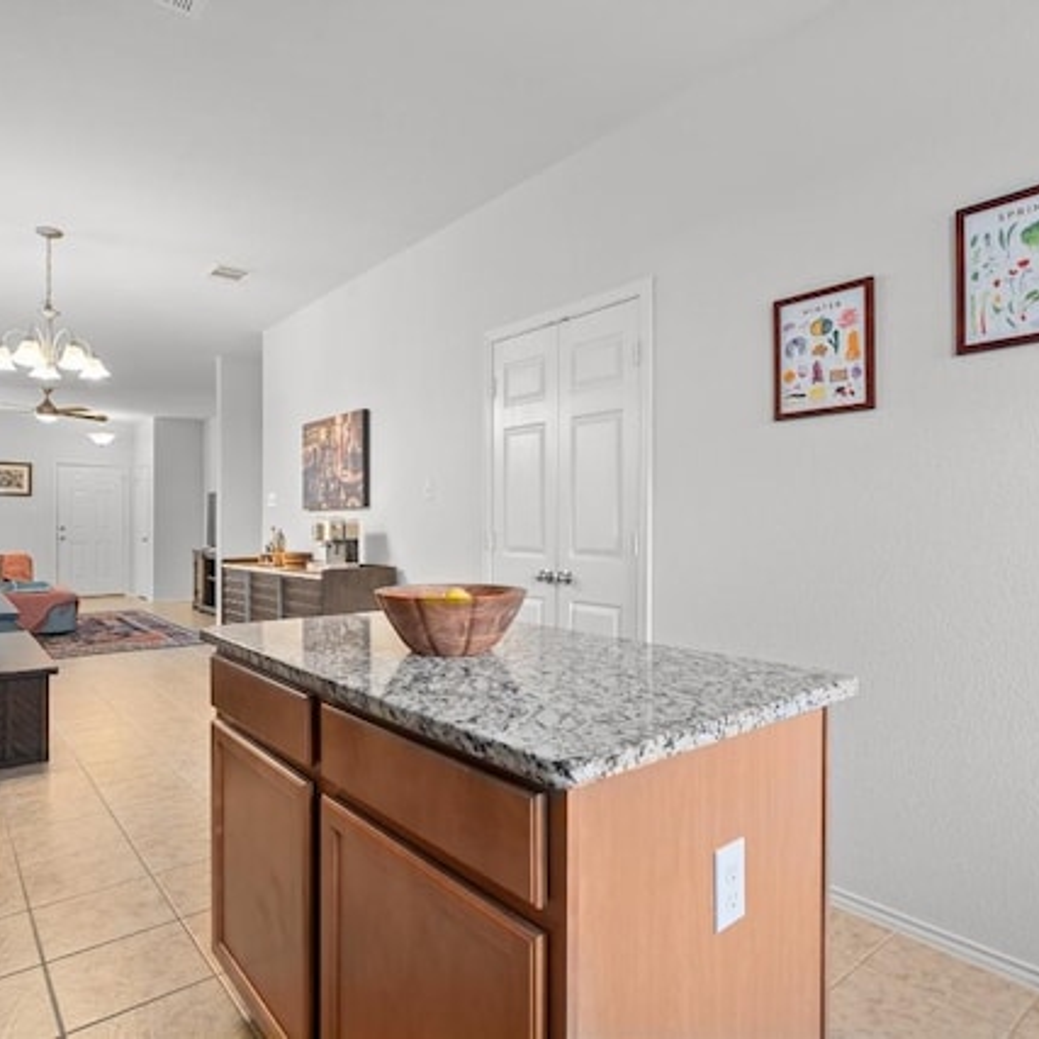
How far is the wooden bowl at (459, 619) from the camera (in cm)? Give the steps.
Edges: (376, 599), (525, 597)
Real size ≈ 28.4 cm
Apparent size = √((525 - 376)² + (599 - 597)²) = 149 px
Focal length ≈ 750 px
Distance = focal length · real size / apparent size = 750 · 28.4 / 149 = 143.0 cm
